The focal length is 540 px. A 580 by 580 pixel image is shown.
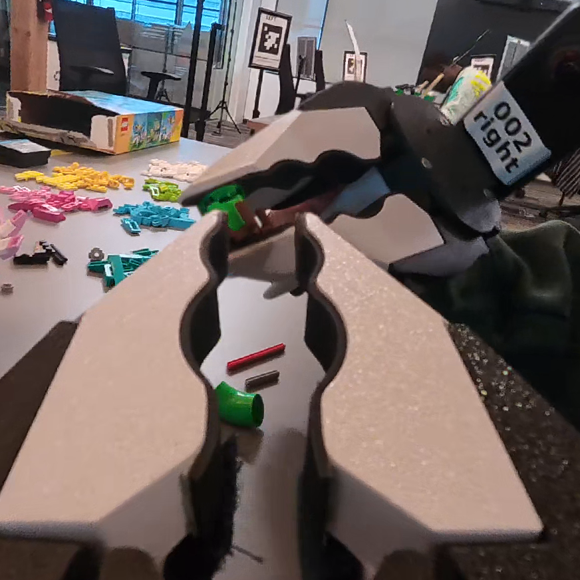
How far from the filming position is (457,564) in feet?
0.206

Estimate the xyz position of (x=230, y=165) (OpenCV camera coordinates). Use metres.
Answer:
(-0.020, -0.041, 0.171)

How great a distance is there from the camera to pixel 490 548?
64 millimetres

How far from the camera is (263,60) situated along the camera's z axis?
2.993 meters

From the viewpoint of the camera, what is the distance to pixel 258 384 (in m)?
0.296

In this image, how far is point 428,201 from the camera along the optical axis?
0.227 meters

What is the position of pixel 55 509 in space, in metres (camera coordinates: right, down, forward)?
(-0.029, 0.026, 0.064)

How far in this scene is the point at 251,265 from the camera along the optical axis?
16.4 centimetres

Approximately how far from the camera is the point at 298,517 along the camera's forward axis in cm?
21.5

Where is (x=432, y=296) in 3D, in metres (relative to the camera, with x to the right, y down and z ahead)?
(0.082, 0.003, 0.320)

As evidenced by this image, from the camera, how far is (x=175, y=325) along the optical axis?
0.307 feet

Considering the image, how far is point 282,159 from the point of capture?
0.590ft
